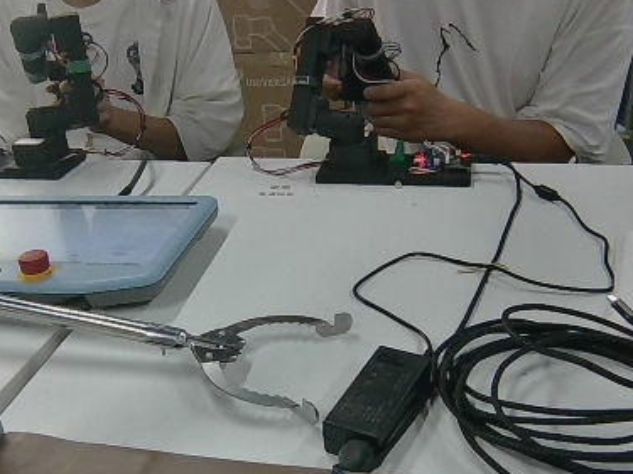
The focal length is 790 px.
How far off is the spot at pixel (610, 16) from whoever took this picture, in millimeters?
It's roughly 1262 millimeters from the lens.
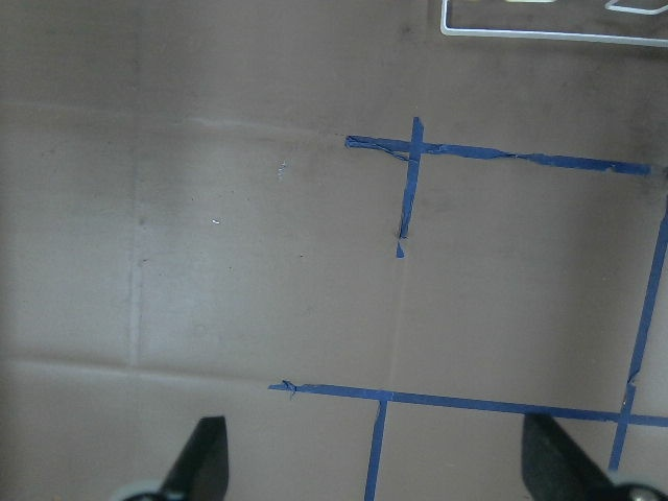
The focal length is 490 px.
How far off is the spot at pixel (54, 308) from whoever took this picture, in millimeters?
It's roughly 467 millimeters from the lens.
